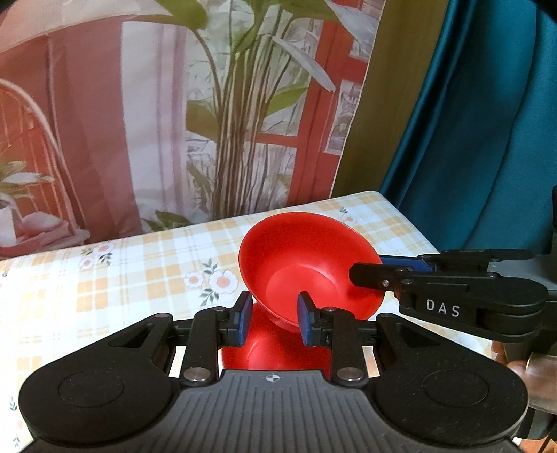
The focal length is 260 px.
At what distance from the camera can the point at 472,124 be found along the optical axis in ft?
1.215

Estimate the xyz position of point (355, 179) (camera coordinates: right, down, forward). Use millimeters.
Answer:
(207, -137, 619)

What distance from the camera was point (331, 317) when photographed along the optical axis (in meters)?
0.102

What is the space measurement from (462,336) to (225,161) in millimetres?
492

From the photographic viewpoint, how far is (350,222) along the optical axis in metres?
0.475

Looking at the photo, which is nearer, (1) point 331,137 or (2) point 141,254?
(2) point 141,254

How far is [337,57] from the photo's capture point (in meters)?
0.350

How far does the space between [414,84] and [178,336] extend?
0.691m

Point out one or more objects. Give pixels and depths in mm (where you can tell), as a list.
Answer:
- teal curtain (487, 122)
- checked tablecloth (122, 279): 314 mm
- red bowl (306, 265): 235 mm

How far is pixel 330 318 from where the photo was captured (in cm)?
10.2

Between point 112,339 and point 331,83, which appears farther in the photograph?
point 331,83

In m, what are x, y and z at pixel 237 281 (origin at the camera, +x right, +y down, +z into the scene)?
(-0.047, 0.063, 0.345)

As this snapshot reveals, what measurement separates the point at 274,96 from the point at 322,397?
16.13 inches

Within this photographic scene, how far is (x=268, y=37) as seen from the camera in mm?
295

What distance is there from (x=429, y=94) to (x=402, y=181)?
261 mm

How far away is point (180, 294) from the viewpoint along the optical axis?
1.033 ft

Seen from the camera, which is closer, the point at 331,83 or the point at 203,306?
the point at 203,306

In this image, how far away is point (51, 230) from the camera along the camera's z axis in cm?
36.6
